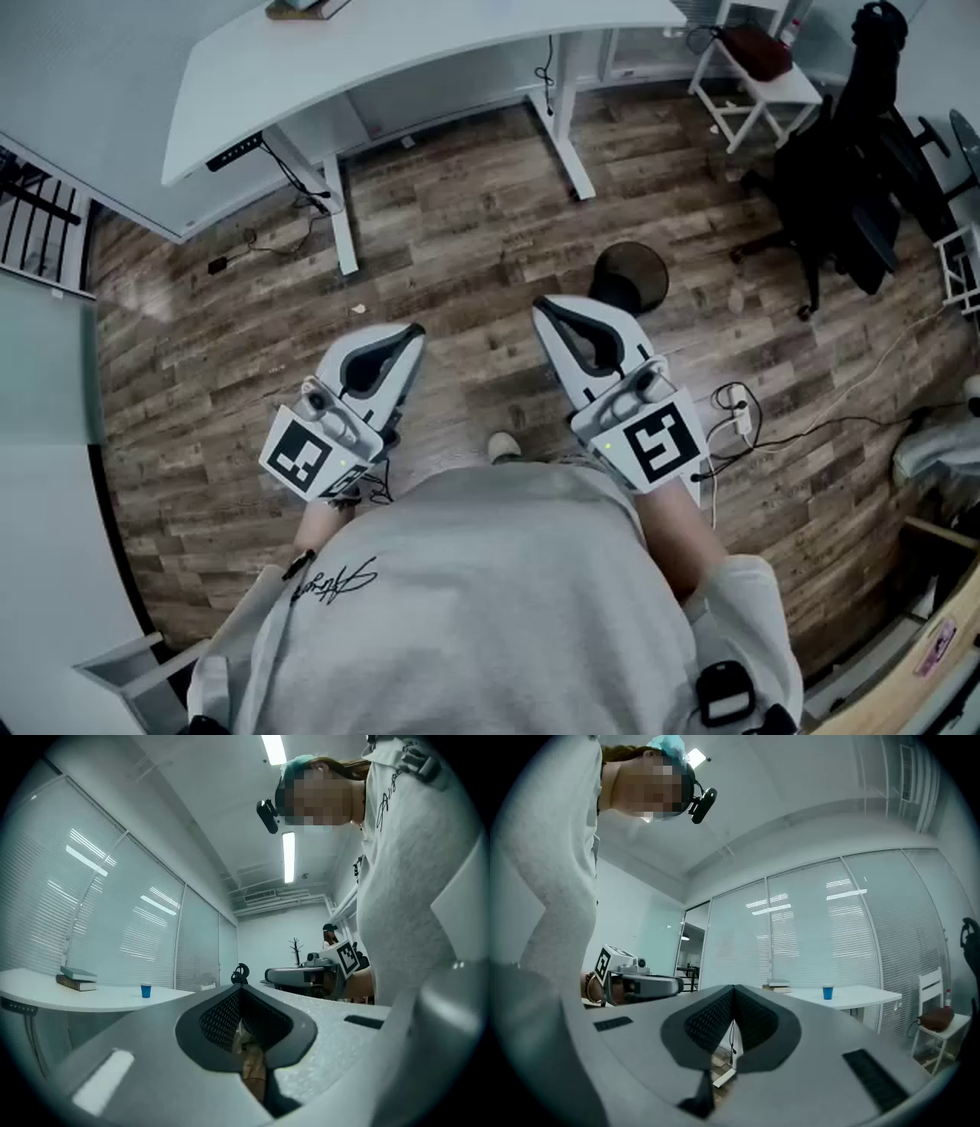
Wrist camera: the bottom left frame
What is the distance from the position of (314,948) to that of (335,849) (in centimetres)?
255.9

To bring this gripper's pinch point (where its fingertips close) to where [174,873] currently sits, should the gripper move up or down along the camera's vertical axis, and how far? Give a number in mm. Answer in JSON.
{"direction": "up", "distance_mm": 825}

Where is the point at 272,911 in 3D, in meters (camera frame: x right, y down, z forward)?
(0.924, -0.509, 3.630)

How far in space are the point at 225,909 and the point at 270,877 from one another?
152.2cm

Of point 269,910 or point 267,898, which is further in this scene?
point 269,910

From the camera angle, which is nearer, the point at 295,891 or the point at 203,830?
the point at 203,830

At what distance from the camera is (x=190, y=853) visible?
71.47 inches

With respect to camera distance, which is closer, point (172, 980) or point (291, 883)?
point (172, 980)

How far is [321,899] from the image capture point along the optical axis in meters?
2.971

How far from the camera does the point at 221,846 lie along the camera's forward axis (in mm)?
2086

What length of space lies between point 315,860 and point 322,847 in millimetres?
384

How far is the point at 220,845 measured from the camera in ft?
6.721

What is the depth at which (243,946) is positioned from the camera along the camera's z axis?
3414 millimetres

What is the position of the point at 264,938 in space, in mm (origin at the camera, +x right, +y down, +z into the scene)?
(625, 321, 3368)

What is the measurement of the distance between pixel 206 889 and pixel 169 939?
1317mm

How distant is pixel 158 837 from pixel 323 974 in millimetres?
2054

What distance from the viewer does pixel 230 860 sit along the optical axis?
2.442 m

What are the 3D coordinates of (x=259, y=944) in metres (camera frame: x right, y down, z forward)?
(0.484, 0.496, 3.328)

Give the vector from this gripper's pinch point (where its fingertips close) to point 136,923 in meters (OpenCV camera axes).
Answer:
(-1.035, -0.088, 0.770)

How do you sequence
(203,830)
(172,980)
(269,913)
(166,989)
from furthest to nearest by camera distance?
(269,913) → (203,830) → (172,980) → (166,989)

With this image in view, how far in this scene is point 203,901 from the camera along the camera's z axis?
208.6 centimetres

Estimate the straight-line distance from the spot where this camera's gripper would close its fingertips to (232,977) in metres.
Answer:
2.156

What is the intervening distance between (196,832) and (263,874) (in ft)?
6.221

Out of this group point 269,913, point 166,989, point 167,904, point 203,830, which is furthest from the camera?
point 269,913

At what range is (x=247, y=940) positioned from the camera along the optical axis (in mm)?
3468

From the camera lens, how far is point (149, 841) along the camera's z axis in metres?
0.999

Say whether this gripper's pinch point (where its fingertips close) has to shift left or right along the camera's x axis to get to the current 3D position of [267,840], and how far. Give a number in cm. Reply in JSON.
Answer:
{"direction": "right", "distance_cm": 47.4}
